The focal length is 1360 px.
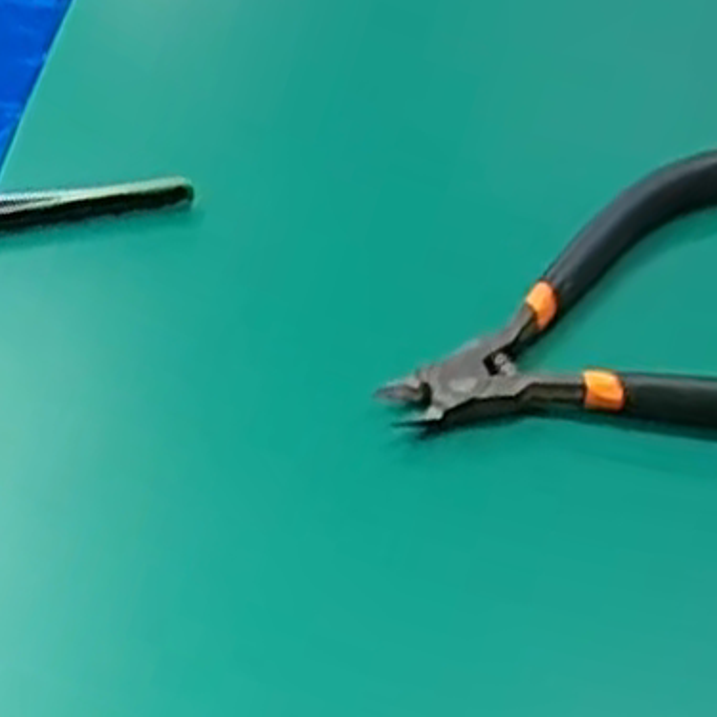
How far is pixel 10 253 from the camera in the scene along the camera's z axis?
331mm

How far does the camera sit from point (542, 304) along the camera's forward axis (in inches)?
12.13

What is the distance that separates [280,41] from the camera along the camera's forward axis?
0.69 metres

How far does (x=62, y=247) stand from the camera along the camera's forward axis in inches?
13.12

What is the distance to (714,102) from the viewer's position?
1.935ft
